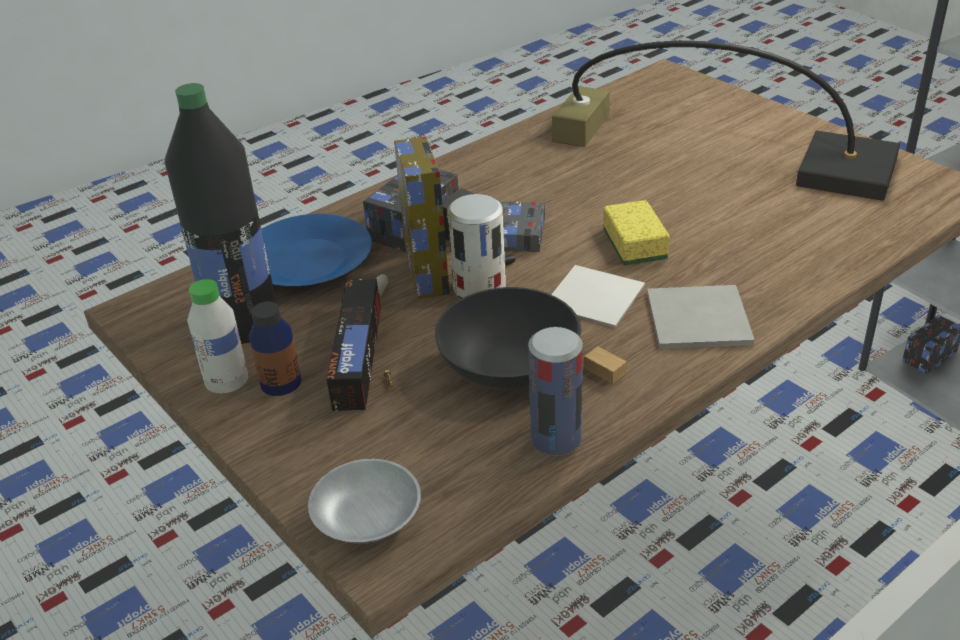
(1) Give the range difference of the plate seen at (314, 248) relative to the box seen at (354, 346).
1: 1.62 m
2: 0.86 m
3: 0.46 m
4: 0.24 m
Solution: 4
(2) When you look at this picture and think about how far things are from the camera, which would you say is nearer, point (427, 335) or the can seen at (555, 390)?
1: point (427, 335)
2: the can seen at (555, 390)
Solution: 2
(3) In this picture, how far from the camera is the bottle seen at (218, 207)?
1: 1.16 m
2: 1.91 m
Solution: 1
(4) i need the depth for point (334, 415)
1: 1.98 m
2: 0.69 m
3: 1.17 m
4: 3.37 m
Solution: 3
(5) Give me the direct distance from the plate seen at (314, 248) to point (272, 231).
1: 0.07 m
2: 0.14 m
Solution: 1
